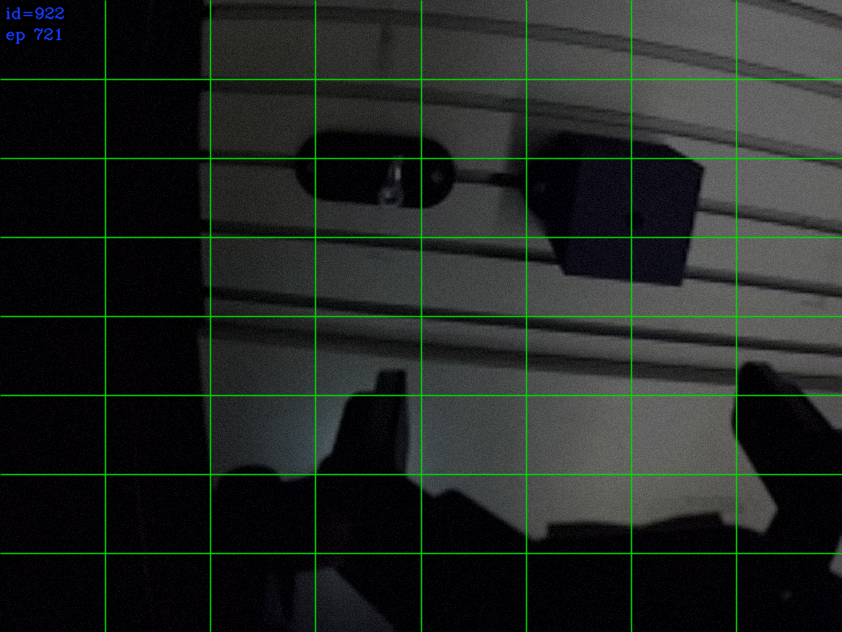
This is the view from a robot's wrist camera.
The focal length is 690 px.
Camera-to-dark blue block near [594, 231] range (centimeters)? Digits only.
38.4

